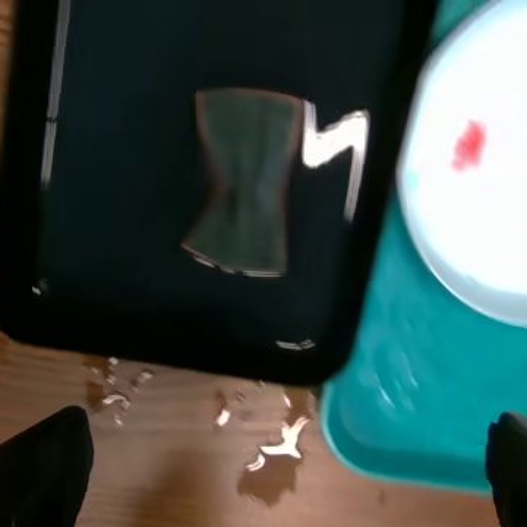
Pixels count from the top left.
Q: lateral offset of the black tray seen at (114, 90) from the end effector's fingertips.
Just about 0.092 m to the left.
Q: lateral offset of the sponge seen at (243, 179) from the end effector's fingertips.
Just about 0.024 m to the left.
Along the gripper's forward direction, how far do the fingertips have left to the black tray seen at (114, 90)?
0.190 m along the approach axis.
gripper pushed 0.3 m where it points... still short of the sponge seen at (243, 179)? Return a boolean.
False
